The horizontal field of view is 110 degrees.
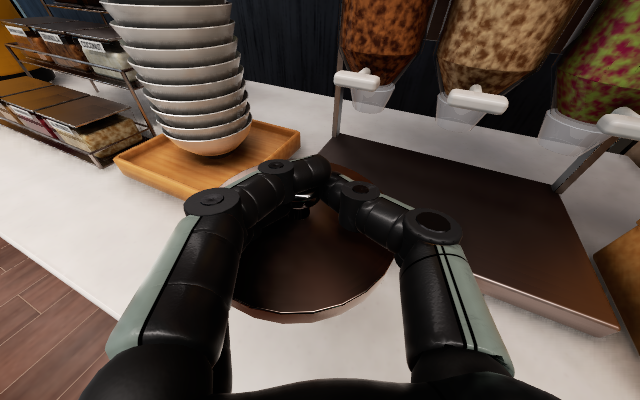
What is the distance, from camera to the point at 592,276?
0.273m

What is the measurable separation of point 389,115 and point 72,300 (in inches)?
67.18

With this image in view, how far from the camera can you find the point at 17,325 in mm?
1059

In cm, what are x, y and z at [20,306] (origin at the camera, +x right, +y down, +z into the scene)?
(-147.4, 52.4, 112.0)

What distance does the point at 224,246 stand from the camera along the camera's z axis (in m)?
0.061

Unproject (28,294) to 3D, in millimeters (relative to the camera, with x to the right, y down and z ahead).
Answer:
(-1489, 483, 1162)

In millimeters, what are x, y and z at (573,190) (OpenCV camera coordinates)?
(490, -18, 440)

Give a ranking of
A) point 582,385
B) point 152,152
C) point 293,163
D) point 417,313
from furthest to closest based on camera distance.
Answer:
point 152,152 → point 582,385 → point 293,163 → point 417,313

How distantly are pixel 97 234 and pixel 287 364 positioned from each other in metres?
0.329

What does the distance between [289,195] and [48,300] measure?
1.780m

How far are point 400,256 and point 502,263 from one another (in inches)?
11.01

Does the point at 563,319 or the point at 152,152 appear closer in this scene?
the point at 563,319

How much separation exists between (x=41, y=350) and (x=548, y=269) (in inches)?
68.99

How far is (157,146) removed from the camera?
0.461 m

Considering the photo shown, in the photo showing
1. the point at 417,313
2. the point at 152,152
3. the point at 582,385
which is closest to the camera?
the point at 417,313

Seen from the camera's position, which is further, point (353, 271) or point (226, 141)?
point (226, 141)

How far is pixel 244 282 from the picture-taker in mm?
105

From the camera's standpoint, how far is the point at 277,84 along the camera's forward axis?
2.125m

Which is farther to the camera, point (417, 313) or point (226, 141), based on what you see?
point (226, 141)

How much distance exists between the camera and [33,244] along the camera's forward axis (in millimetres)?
315

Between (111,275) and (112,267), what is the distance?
0.041 ft

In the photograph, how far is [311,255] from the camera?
0.117 meters

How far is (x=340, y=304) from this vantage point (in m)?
0.099
